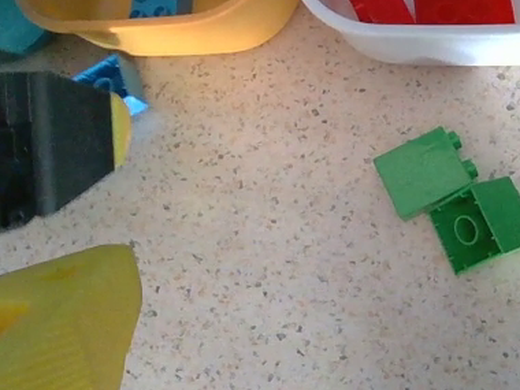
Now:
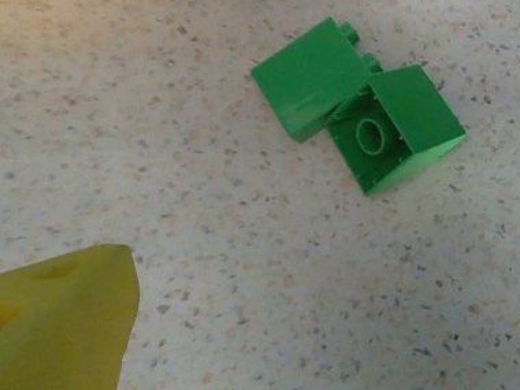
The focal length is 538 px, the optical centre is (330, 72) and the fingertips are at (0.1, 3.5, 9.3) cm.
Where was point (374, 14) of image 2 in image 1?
[474, 125]
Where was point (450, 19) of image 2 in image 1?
out of view
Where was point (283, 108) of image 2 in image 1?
[397, 194]
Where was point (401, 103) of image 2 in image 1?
[495, 210]
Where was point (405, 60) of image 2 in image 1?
[496, 168]
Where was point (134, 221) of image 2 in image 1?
[264, 261]
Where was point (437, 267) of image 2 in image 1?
[505, 341]
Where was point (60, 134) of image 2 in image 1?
[210, 181]
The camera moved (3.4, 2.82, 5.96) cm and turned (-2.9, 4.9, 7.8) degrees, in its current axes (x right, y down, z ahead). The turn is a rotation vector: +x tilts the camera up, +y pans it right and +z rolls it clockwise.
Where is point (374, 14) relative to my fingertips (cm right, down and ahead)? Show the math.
Same point in image 1: (474, 125)
Lens distortion: small
Corrected for the turn = (474, 125) rotated by (2.9, -4.9, -7.8) degrees = (429, 80)
Parallax in y = 80 - 14 = 66 px
Pixels from centre = 80 - 72 = 8 px
Depth = (focal length * move down - pixels from centre * move ahead) / parallax = (538 * 2.82 - 8 * 5.96) / 66 = (1517.16 - 47.68) / 66 = 1469.48 / 66 = 22.3 cm
Right of the camera = (x - centre x) * depth / focal length = (374 - 330) * 22.3 / 538 = 1.8 cm
Down from the camera = (y - centre y) * depth / focal length = (14 - 72) * 22.3 / 538 = -2.4 cm
Offset = (right, down, depth) - fingertips = (1.8, -2.4, 22.3) - (0.1, 3.5, 9.3) = (1.7, -5.9, 13.0) cm
Between the fingers? no
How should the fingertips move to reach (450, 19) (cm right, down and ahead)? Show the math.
Same point in image 1: out of view, so can't triangulate
Depth by eye: about 21.3 cm
Right of the camera = (x - centre x) * depth / focal length = (450 - 330) * 21.3 / 538 = 4.8 cm
Down from the camera = (y - centre y) * depth / focal length = (19 - 72) * 21.3 / 538 = -2.1 cm
Offset = (right, down, depth) - fingertips = (4.8, -2.1, 21.3) - (0.1, 3.5, 9.3) = (4.7, -5.6, 12.0) cm
Between the fingers? no
